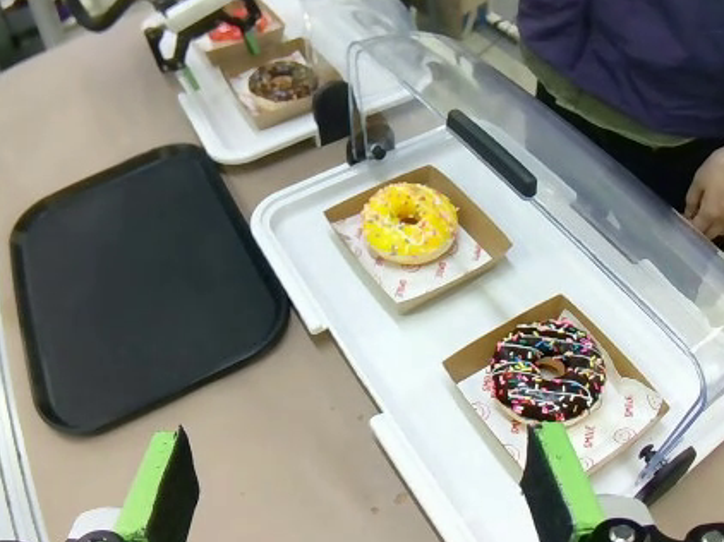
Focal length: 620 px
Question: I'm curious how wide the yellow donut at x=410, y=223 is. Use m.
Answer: Looks like 0.089 meters.

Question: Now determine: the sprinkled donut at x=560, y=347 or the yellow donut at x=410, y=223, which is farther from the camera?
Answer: The yellow donut is deeper.

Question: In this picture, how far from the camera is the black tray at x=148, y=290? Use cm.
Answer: That's 59.7 centimeters.

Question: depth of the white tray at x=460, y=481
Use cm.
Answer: Estimated at 45.2 centimeters.

